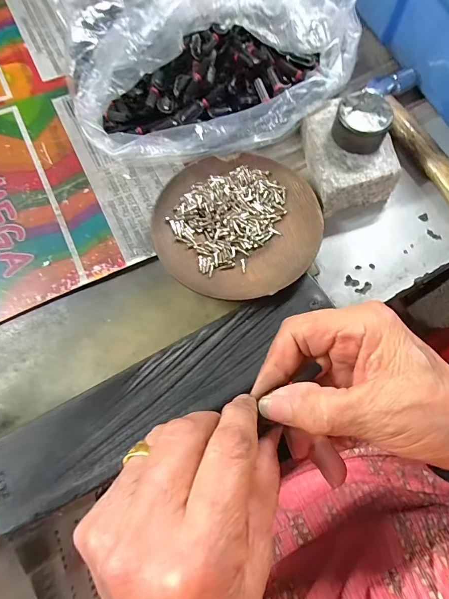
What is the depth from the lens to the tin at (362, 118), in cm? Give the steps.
Edges: (363, 90), (363, 155)
True size parallel to the image plane ≈ 4.6 cm
Size in the image = 155 − 90 = 65 px
Focal length ≈ 350 px
Distance = focal length × true size / size in the image = 350 × 4.6 / 65 = 24.8 cm
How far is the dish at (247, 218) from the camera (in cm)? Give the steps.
Edges: (150, 226), (324, 226)
True size parallel to the image plane ≈ 12.3 cm
Size in the image = 324 − 150 = 174 px
Distance = focal length × true size / size in the image = 350 × 12.3 / 174 = 24.7 cm
